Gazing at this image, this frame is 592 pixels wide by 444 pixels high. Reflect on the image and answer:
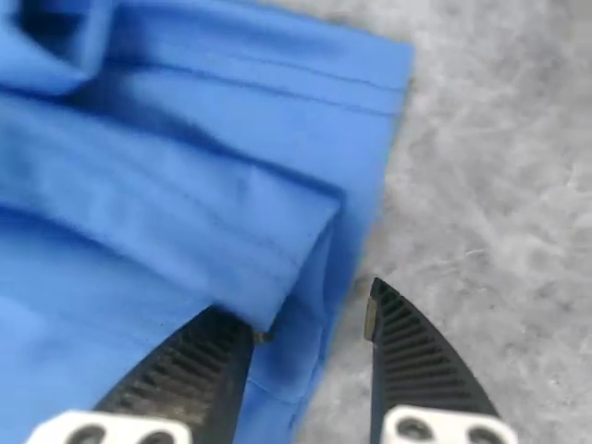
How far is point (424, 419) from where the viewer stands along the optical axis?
7.4cm

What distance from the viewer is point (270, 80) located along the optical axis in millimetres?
108

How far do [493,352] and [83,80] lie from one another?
143 millimetres

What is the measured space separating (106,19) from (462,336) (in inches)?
5.26

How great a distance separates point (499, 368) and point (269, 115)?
0.110 meters

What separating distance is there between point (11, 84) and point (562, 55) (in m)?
0.140

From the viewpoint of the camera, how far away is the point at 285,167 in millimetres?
114

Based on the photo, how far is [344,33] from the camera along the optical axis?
0.104 meters

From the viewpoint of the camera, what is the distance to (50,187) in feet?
0.342

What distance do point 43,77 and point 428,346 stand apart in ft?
0.361

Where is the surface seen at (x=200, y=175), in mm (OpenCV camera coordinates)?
(-27, -12, 108)

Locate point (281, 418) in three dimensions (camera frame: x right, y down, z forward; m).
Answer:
(-0.008, 0.063, 0.135)

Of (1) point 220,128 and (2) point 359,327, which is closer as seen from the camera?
(1) point 220,128

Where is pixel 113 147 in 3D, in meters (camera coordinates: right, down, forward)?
(-0.047, -0.018, 0.103)

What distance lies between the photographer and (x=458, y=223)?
0.122 meters

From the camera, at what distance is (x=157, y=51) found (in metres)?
0.104

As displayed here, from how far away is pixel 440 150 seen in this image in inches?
4.55

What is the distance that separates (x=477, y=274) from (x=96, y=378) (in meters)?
0.120

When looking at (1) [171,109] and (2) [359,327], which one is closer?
(1) [171,109]

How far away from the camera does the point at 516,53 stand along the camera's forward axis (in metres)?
0.110

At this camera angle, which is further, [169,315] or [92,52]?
[169,315]
